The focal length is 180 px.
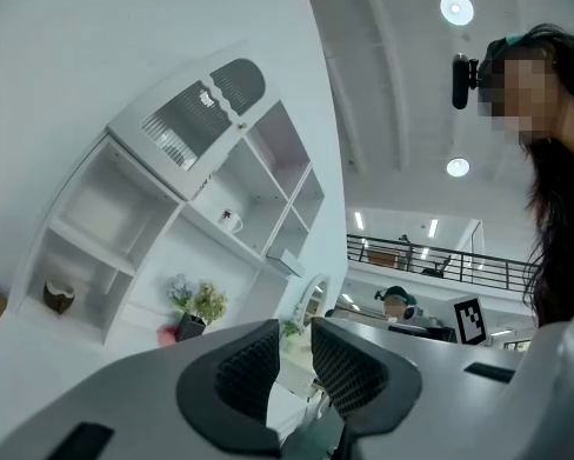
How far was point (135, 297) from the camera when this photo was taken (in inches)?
22.36

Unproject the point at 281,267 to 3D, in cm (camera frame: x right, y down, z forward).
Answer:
(-2.6, 18.5, 85.7)

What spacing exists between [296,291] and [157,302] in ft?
3.736

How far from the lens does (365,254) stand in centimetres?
497.8

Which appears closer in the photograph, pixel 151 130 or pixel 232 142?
pixel 151 130

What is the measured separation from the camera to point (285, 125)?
857 millimetres

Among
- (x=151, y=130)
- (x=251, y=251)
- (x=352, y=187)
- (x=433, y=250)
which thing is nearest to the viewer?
(x=151, y=130)

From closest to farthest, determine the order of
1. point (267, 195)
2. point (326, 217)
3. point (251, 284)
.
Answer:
point (267, 195), point (251, 284), point (326, 217)

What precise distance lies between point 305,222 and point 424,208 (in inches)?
242.87

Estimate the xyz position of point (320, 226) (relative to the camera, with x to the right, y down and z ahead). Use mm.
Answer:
(341, -37, 1787)

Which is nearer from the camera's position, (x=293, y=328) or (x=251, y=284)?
(x=251, y=284)

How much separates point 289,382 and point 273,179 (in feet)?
4.730

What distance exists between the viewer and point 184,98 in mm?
414

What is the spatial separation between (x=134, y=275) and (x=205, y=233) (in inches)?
16.80

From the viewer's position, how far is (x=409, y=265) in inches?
157.45

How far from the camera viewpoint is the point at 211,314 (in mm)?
780

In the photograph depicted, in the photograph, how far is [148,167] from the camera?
0.388m

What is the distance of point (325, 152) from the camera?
65.81 inches

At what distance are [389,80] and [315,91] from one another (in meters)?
3.396

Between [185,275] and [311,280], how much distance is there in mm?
1281

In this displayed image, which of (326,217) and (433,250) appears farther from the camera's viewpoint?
(433,250)

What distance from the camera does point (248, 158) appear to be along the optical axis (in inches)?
28.13

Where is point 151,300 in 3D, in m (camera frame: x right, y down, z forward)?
(-0.579, 0.297, 0.619)
